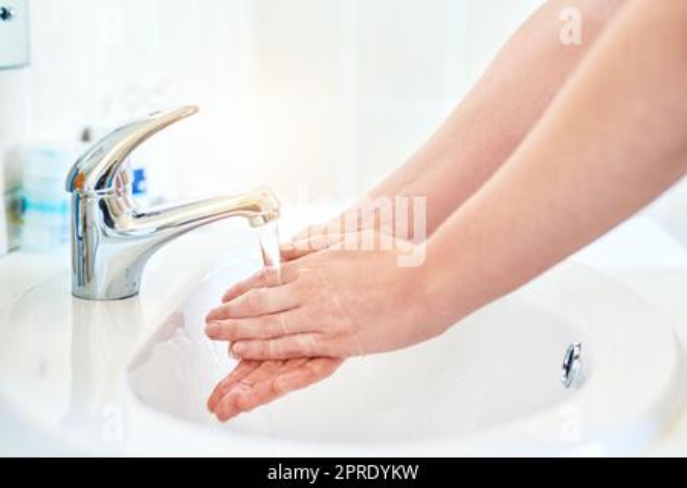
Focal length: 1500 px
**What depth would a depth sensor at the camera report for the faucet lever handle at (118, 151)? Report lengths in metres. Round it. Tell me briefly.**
1.04 m, roughly.

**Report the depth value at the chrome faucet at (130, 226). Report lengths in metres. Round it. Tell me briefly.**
Looks like 1.05 m.

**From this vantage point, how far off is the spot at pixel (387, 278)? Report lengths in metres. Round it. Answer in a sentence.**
I'd say 0.95 m.

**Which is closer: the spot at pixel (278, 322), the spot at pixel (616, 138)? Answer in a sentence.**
The spot at pixel (616, 138) is nearer the lens.

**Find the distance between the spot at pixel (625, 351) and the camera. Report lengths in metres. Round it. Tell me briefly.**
About 0.97 m from the camera.

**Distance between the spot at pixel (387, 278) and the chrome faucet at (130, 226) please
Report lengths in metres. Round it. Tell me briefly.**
Estimated: 0.21 m.

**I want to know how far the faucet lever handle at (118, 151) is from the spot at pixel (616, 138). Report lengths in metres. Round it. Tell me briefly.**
~0.38 m

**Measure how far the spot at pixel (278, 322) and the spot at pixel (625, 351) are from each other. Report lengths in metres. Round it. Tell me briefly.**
roughly 0.23 m

